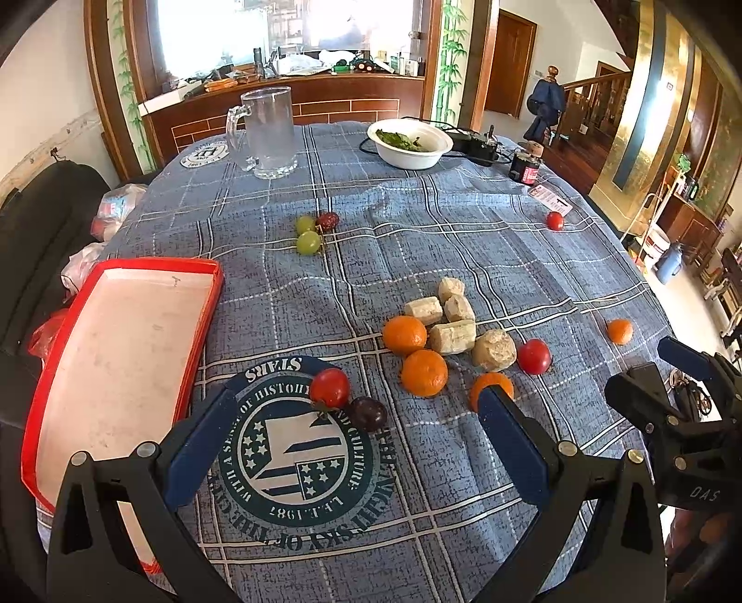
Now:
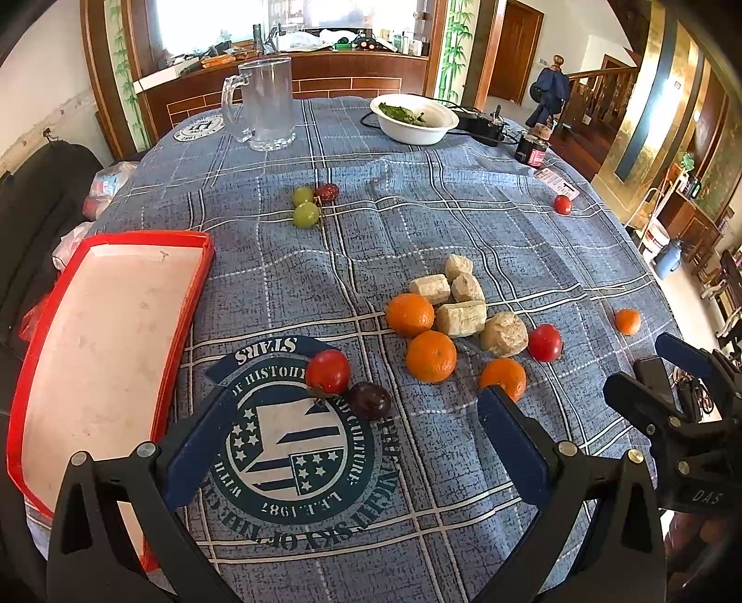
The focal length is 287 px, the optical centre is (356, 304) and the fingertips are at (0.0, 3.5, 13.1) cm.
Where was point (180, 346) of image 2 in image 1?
[194, 365]
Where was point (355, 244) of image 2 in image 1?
[354, 270]
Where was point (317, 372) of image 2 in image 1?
[319, 388]
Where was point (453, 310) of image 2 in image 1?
[445, 329]
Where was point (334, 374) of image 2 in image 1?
[335, 390]
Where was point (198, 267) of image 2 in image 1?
[209, 293]
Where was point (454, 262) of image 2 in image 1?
[446, 284]
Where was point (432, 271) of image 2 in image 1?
[426, 293]
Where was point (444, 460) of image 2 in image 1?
[437, 466]
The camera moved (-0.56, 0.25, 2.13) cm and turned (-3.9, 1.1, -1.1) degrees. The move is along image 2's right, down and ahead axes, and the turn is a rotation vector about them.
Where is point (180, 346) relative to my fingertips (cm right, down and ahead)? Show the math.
Same point in image 1: (194, 365)
Lens distortion: too large to triangulate
Depth by eye ≈ 18.6 cm
Right of the camera ≈ -13.4 cm
Down from the camera ≈ 3.2 cm
Offset = (right, down, depth) - fingertips = (-13.4, 3.2, 18.6) - (0.0, 3.5, 13.1) = (-13.4, -0.3, 5.5) cm
Between the fingers? no
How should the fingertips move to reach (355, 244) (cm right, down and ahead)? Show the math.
Same point in image 1: (354, 270)
Lens distortion: small
Without the rotation = (354, 270) rotated by (3.9, -1.1, 1.1) degrees = (349, 250)
Parallax in x = 349 - 355 = -6 px, too small to triangulate
Depth by eye ≈ 27.7 cm
Right of the camera ≈ -0.2 cm
Down from the camera ≈ -5.9 cm
Offset = (right, down, depth) - fingertips = (-0.2, -5.9, 27.7) - (0.0, 3.5, 13.1) = (-0.2, -9.4, 14.6) cm
Between the fingers? no
